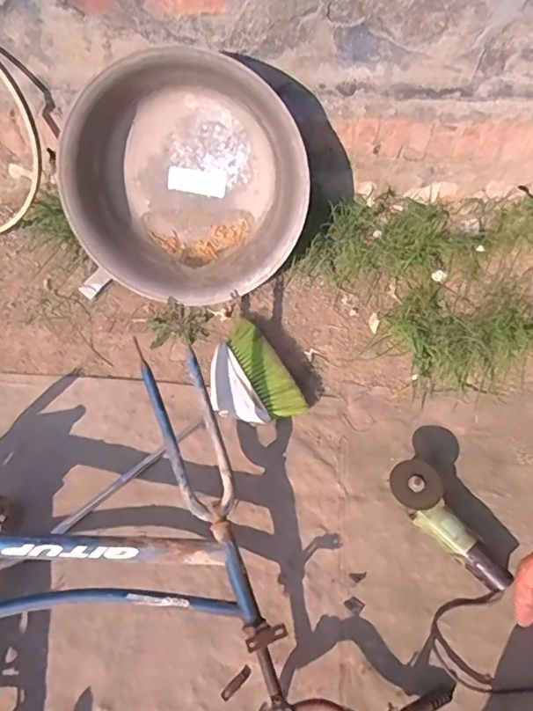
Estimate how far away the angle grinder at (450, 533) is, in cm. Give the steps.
Endpoints: (400, 462), (495, 592)
Actual size ≈ 31.7 cm
Size in pixels = sqrt((495 - 400)^2 + (592 - 462)^2) = 161 px
Focal length ≈ 550 px
Depth = focal length * actual size / size in pixels = 550 * 31.7 / 161 = 108.3 cm
